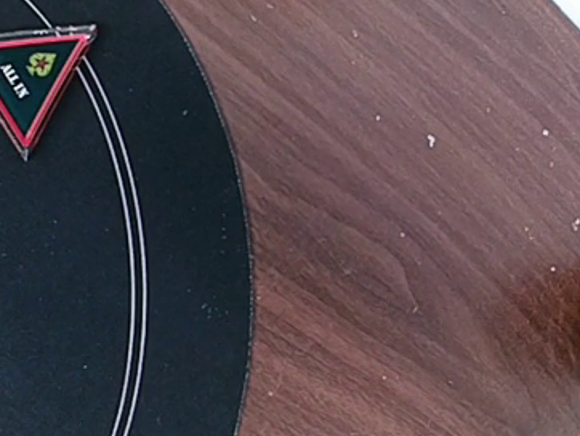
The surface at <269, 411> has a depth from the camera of 23cm.
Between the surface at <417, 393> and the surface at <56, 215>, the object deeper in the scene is the surface at <417, 393>.
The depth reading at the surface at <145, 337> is 22cm.
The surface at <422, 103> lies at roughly 28cm from the camera.
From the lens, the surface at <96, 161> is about 23cm away.
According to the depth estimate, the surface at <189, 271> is 23cm from the camera.
